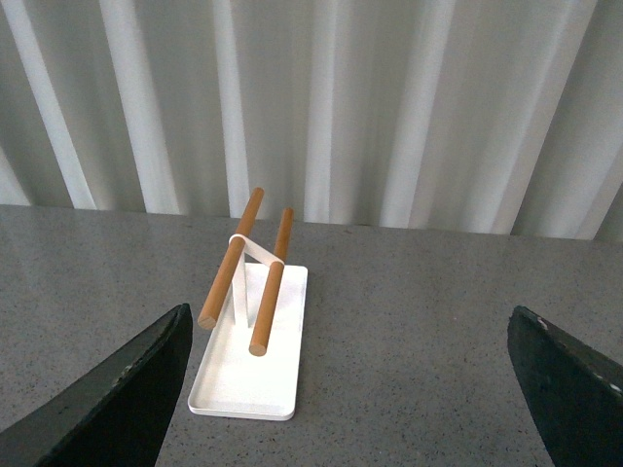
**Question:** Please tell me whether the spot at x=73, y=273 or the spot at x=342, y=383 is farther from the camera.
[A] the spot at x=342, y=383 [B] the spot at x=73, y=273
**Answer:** [B]

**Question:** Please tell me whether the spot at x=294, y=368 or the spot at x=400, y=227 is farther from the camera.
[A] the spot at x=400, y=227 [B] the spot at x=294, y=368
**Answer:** [A]

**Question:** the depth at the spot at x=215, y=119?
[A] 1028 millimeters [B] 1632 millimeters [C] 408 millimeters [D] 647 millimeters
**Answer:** [D]

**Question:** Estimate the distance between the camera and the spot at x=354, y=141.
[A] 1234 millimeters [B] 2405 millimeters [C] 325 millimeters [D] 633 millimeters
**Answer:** [D]

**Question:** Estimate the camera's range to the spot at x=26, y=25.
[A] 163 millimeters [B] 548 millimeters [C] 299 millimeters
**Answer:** [B]

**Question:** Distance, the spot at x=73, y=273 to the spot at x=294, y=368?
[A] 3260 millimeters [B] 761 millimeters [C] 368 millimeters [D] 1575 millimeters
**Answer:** [C]

